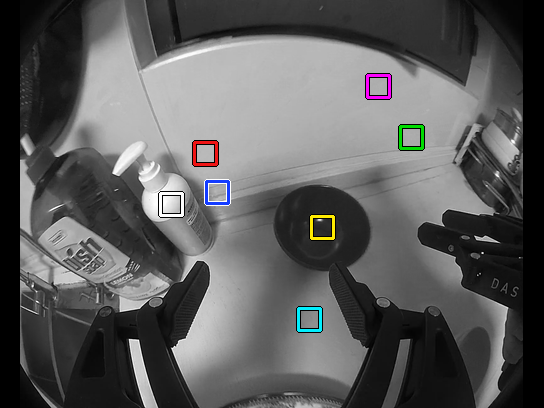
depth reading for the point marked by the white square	173mm
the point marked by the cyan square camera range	208mm
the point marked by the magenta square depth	190mm
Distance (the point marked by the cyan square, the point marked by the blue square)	213mm
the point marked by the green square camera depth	284mm
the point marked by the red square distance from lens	217mm
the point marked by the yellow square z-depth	268mm
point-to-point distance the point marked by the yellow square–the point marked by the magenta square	223mm
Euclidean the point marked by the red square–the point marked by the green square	373mm
